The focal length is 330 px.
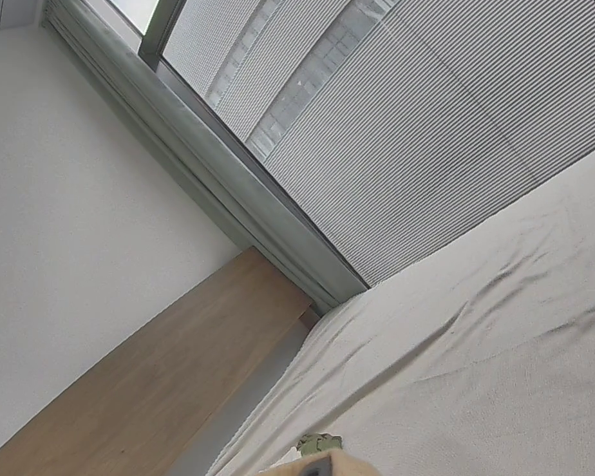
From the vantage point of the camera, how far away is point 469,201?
1.10 m

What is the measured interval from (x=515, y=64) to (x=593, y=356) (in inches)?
38.57

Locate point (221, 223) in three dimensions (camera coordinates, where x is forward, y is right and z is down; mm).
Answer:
(1605, -365, -71)

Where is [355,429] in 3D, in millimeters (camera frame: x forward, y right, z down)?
(523, 98, 338)

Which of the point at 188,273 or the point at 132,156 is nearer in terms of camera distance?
the point at 188,273

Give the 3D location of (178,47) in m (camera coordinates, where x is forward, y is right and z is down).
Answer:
(1.540, -0.600, -0.947)

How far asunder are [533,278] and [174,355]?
1.08 metres

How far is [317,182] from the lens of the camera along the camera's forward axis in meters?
1.43

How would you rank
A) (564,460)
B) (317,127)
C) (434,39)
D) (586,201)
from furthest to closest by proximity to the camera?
(317,127) > (434,39) > (586,201) > (564,460)

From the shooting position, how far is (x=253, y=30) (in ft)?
4.30

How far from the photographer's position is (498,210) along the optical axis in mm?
1049

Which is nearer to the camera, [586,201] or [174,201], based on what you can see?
[586,201]

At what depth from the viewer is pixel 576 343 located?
30.1 centimetres

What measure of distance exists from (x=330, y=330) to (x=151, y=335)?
0.64 m

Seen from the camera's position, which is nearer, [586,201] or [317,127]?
[586,201]

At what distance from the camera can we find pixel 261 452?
70.8 centimetres

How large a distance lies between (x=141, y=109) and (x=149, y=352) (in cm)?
109.9

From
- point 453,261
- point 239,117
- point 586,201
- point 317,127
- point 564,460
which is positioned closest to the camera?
point 564,460

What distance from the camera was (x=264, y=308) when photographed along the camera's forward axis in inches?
54.20

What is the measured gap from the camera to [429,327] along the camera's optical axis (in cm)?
64.2

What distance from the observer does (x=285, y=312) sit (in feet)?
4.67

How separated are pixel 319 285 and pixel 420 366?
0.91 metres

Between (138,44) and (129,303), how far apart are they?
1326mm
